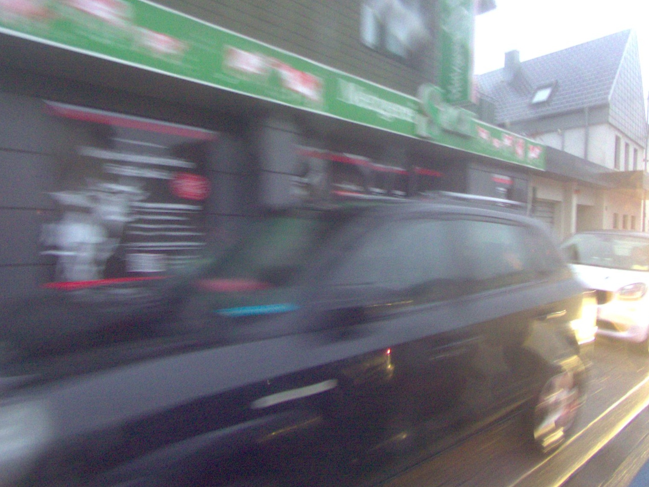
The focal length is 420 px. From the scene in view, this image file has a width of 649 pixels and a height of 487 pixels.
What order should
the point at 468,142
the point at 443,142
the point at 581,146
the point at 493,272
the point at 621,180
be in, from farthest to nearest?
the point at 581,146, the point at 621,180, the point at 468,142, the point at 443,142, the point at 493,272

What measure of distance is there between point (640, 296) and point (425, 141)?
414 centimetres

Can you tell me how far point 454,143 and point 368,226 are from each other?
6.67m

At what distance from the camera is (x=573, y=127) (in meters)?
16.7

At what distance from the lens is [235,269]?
303 cm

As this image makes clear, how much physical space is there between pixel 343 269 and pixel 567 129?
17305mm

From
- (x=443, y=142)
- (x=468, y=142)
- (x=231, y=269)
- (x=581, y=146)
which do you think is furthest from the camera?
(x=581, y=146)

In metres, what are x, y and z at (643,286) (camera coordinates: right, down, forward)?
(4.16, 0.55, 5.43)

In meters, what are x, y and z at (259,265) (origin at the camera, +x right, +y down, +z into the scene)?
(-0.46, 0.15, 3.00)

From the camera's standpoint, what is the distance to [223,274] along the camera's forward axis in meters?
2.84

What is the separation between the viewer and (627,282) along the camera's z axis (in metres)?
5.41

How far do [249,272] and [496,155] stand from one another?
300 inches

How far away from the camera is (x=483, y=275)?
3.27 metres

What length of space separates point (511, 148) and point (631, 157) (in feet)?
43.0

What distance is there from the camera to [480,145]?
855 cm

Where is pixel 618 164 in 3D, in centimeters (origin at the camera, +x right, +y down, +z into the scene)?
(1180, -305, 1663)

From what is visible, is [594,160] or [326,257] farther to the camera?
[594,160]

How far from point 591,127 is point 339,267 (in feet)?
55.7

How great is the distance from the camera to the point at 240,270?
116 inches

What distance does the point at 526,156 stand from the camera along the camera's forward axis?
9.99 meters

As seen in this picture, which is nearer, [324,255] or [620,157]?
[324,255]

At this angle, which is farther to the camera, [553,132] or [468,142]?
[553,132]

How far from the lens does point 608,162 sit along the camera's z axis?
15.7 m
